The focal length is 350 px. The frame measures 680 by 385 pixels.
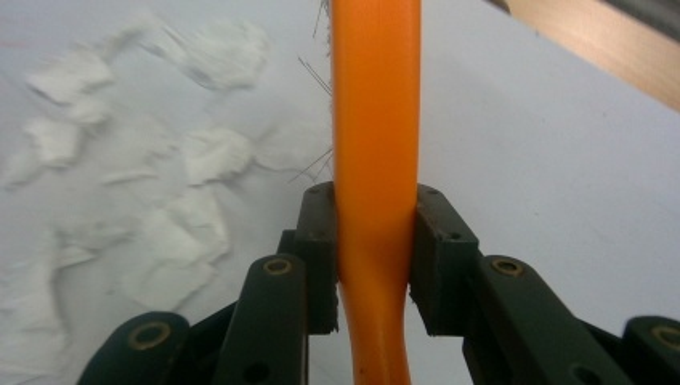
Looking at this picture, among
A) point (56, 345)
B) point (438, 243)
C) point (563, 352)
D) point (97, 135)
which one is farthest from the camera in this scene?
point (97, 135)

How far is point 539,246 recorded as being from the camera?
8.68 inches

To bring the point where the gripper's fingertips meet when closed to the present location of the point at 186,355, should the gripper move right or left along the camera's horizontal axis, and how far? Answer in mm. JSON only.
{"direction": "left", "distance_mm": 34}

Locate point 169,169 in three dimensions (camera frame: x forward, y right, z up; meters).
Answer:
(0.224, -0.110, 0.015)

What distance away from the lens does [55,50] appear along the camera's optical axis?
25.4 centimetres

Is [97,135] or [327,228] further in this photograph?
[97,135]

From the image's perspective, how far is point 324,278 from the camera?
0.078 metres

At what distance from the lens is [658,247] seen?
0.224 m

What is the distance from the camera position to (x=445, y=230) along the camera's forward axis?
0.258 feet

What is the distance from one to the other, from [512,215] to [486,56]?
0.420ft

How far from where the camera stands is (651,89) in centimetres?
28.2

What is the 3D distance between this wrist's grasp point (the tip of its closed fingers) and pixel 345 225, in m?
0.023

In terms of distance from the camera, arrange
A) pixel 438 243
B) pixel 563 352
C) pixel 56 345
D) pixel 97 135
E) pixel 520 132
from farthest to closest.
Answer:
pixel 520 132 → pixel 97 135 → pixel 56 345 → pixel 438 243 → pixel 563 352

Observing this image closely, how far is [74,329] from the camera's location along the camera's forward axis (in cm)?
19.0

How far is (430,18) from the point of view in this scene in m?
0.280

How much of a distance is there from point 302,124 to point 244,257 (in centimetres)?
9.7

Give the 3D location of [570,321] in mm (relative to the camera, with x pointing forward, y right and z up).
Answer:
(56, 37, -21)

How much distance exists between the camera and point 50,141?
0.217 meters

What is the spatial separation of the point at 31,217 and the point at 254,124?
0.146 m

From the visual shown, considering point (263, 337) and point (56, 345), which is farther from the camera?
point (56, 345)

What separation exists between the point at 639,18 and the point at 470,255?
375mm

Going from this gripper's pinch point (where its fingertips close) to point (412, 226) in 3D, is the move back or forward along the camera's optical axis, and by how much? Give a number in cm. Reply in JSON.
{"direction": "back", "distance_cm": 2.0}

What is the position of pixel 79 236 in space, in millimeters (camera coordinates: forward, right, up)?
(206, -155, -27)

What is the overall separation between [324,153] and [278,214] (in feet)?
0.168

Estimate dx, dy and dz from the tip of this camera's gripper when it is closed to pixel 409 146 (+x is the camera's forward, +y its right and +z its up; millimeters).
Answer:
(-26, 9, 18)

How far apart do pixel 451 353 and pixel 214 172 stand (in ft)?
0.587

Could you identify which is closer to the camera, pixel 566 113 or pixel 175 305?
pixel 175 305
